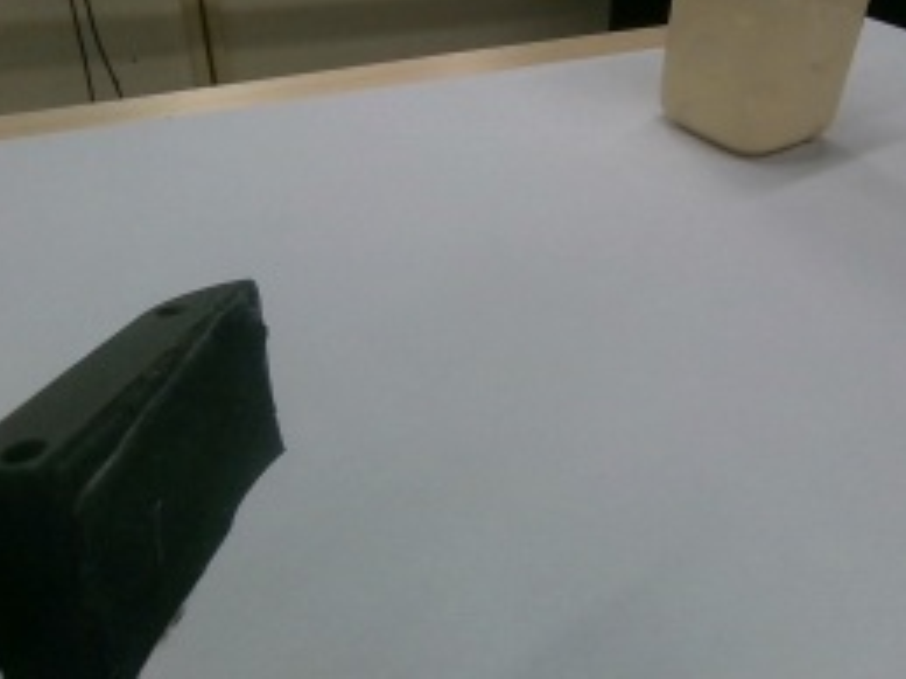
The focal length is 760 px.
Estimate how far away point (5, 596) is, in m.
0.059
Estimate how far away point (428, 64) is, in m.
0.524
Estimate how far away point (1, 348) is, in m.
0.237
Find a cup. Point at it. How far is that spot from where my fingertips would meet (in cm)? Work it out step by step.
Where the fingertips would meet: at (615, 303), depth ≈ 11.2 cm
Cup: at (764, 29), depth ≈ 36.5 cm
Forward = object depth − fingertip depth = 36.5 − 11.2 = 25.3 cm
Right of the fingertips ≈ 9.6 cm
Down from the fingertips ≈ -11.7 cm
Straight-line distance = √(forward² + right² + down²) = √(25.3² + 9.6² + (-11.7)²) = 29.5 cm
